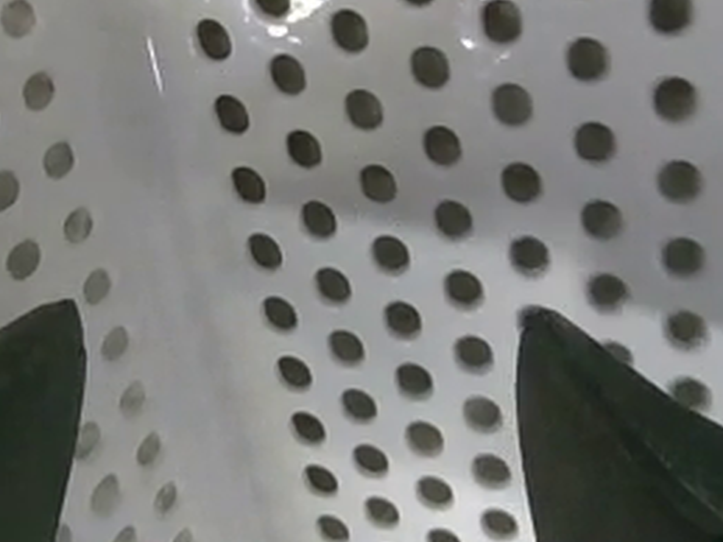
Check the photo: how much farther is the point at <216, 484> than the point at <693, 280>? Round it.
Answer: 2 inches
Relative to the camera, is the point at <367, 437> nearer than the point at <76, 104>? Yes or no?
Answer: No
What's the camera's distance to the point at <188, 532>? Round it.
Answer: 8 inches
